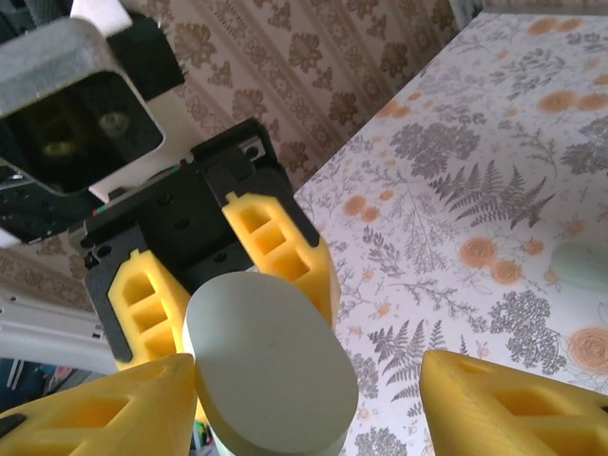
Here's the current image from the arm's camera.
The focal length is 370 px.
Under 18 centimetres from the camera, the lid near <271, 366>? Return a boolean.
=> true
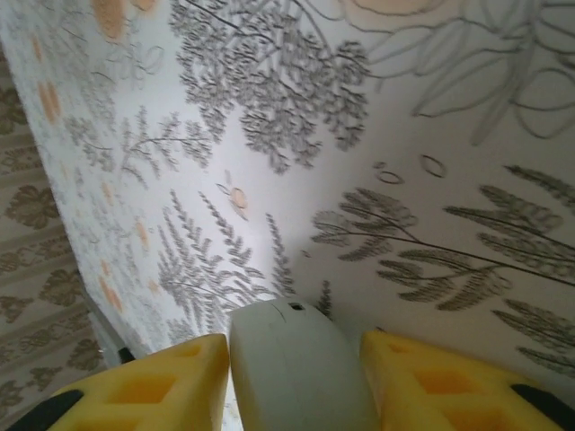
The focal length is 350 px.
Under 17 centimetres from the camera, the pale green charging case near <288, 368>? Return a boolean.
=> true
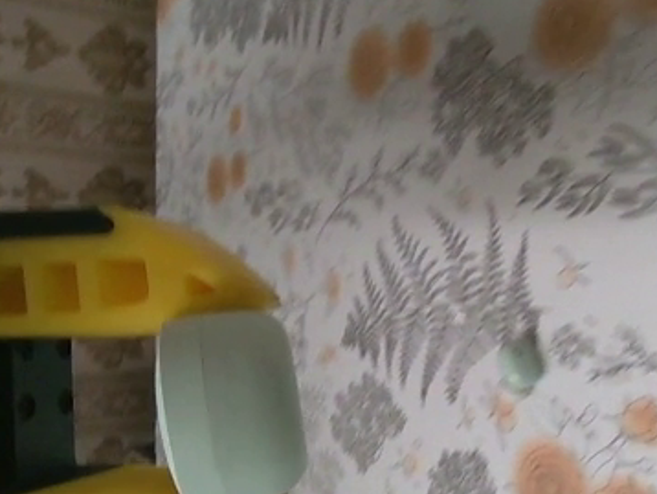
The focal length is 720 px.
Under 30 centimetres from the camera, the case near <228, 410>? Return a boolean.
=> true
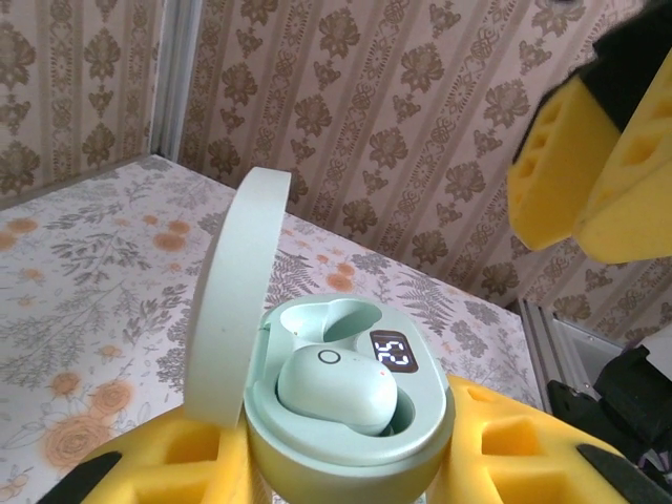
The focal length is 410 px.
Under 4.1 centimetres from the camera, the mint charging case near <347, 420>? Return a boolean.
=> false
